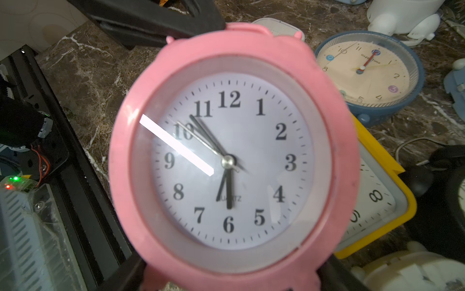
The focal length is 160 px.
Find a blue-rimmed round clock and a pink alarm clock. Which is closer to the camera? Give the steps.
Blue-rimmed round clock: pixel (373, 68), depth ≈ 20.8 cm
Pink alarm clock: pixel (235, 158), depth ≈ 7.2 cm
Depths: 7.2 < 20.8
Closer: pink alarm clock
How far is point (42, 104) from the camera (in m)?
0.303
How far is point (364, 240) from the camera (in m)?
0.133
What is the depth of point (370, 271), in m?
0.142
